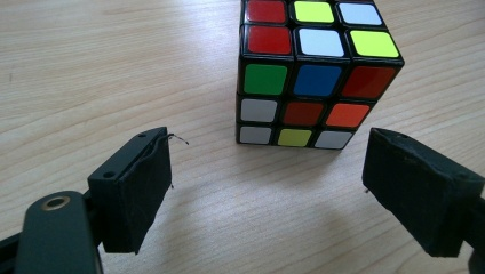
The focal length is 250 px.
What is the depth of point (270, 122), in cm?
11.2
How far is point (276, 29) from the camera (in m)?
0.080
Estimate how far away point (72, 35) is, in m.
0.176
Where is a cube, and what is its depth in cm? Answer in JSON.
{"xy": [315, 73], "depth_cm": 7.8}
